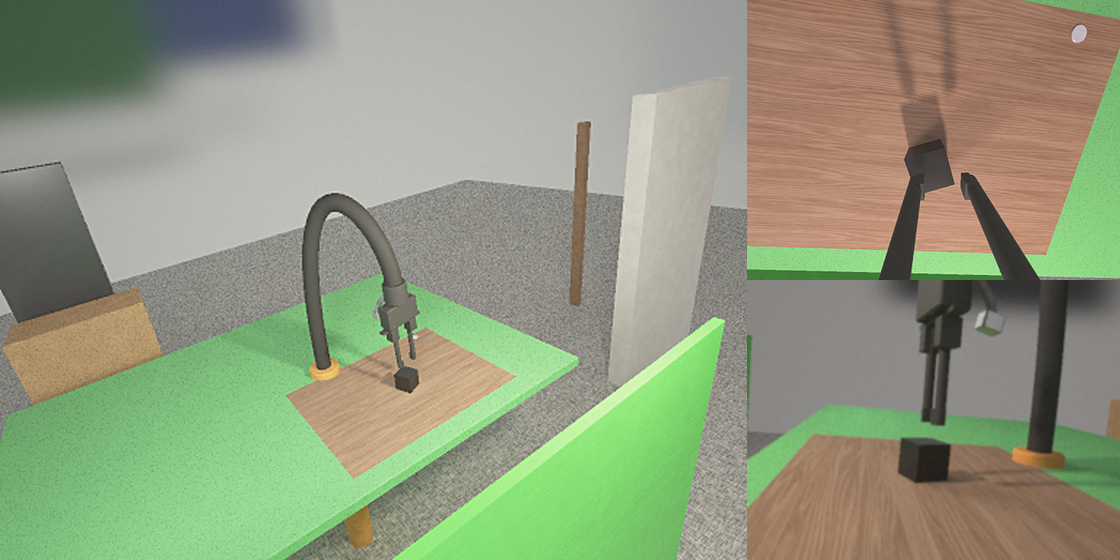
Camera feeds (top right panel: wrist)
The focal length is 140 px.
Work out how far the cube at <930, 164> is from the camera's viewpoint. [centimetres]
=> around 15.5 cm
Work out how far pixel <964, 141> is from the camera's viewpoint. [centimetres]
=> around 20.1 cm
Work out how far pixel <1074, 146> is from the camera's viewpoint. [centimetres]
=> around 21.4 cm
